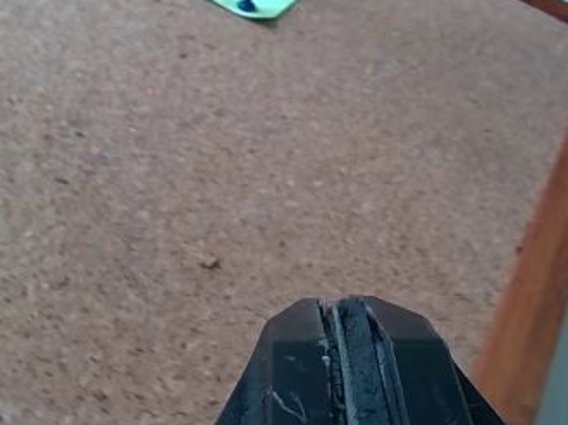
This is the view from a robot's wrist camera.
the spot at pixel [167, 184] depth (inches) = 7.8
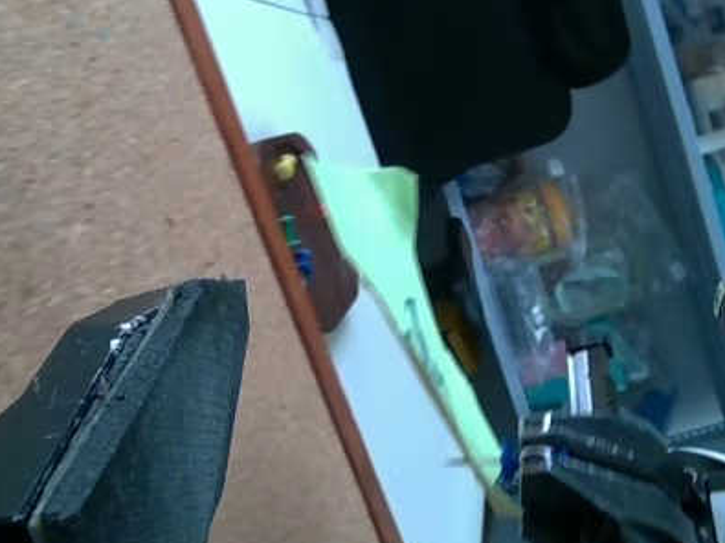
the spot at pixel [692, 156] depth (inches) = 50.8
